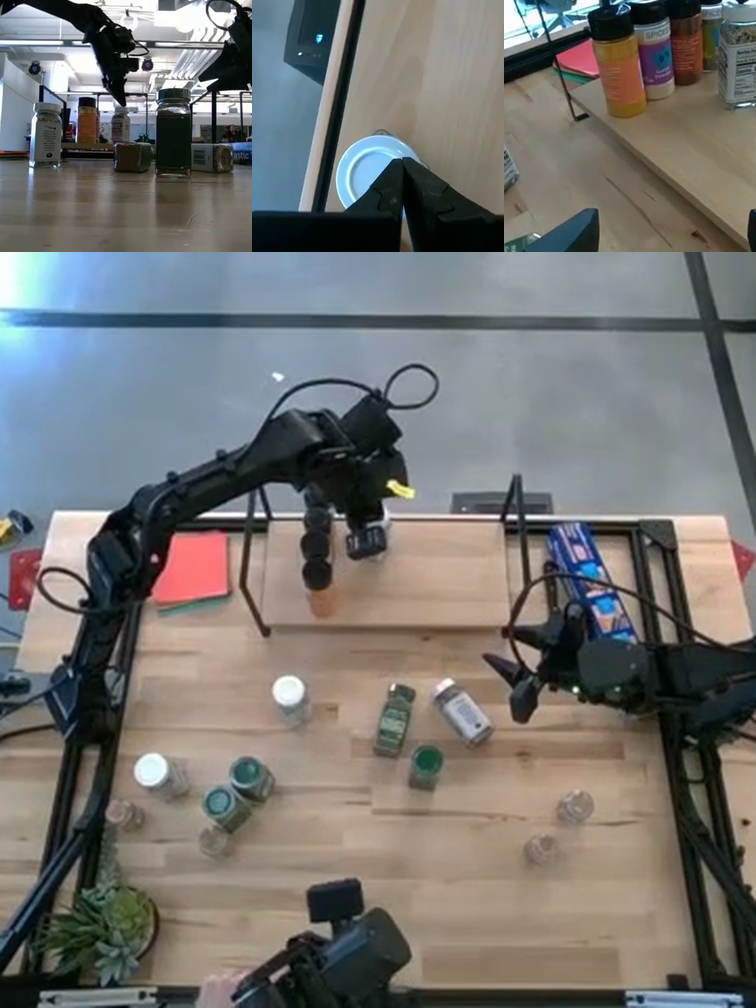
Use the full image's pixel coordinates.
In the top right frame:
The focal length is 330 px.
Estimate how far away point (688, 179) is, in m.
0.29
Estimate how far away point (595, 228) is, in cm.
9.8
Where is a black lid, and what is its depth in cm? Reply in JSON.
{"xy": [611, 23], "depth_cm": 31.1}
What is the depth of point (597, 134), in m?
0.44
